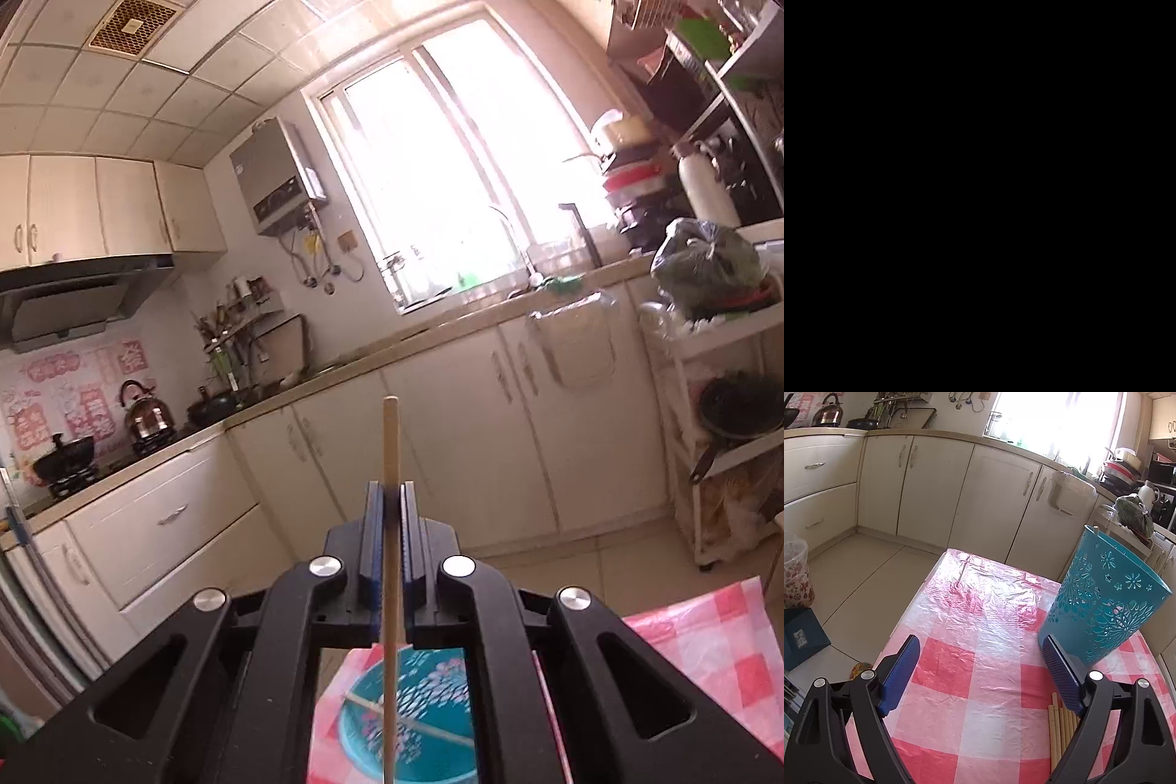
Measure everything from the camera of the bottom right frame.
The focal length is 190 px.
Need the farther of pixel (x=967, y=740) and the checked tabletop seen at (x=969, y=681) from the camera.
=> checked tabletop seen at (x=969, y=681)
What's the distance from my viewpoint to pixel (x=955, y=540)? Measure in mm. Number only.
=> 1096
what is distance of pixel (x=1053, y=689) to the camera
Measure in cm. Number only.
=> 18.0
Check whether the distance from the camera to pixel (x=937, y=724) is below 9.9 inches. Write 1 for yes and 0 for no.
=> 1
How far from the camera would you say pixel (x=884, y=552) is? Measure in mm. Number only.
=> 1048
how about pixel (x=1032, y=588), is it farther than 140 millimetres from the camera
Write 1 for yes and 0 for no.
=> 1
